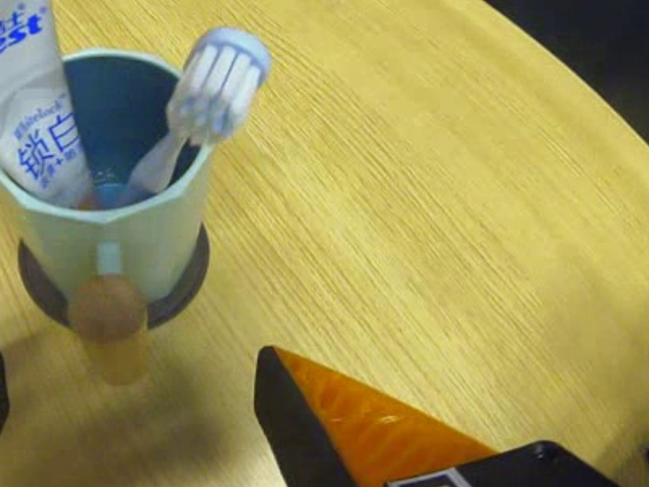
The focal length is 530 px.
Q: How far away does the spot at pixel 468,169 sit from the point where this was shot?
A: 11.3 in
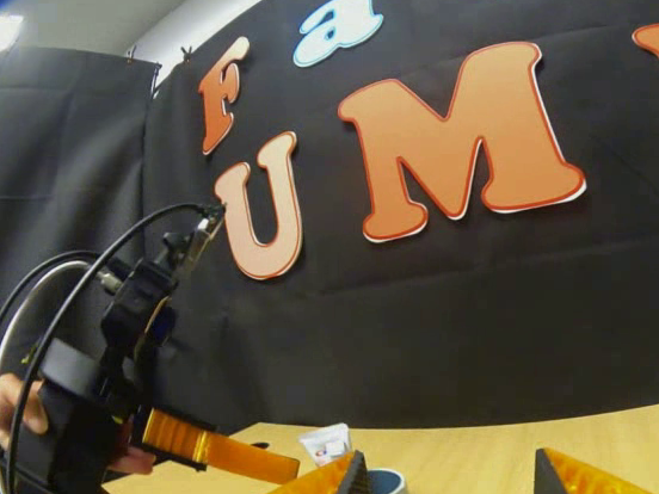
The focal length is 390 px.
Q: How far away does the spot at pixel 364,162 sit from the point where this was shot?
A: 25.9 in
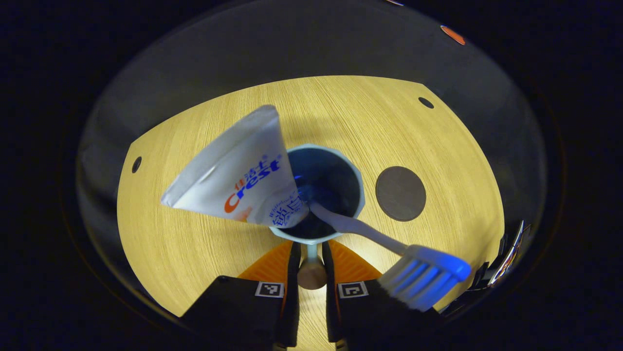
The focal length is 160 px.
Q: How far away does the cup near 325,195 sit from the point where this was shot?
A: 6.7 in
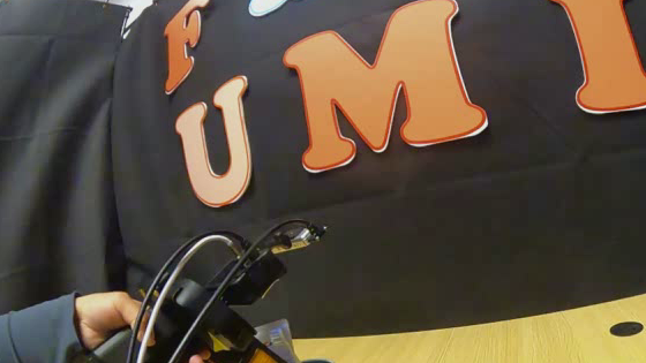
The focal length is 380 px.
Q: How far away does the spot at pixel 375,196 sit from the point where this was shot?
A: 26.2 in
